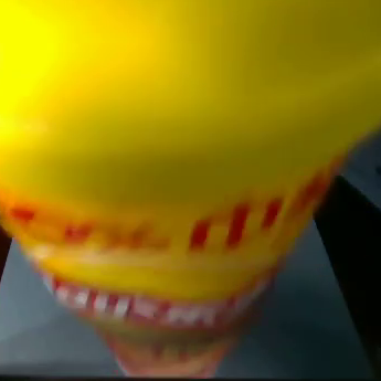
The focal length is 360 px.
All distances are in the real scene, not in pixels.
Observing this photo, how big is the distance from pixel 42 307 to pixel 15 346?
0.026m

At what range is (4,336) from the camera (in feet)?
0.665

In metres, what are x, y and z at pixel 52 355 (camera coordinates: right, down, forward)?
(-0.079, 0.095, 0.200)

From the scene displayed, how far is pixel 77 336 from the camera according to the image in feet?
0.678

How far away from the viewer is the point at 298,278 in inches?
9.27

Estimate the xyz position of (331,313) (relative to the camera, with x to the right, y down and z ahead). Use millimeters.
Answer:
(80, 71, 225)

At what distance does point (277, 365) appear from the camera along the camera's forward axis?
0.207 metres

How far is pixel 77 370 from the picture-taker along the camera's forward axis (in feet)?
0.644

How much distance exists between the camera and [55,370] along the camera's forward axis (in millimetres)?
195

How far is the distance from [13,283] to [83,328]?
0.186 ft

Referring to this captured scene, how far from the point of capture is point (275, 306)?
22.5 cm

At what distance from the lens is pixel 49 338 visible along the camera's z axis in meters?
0.205
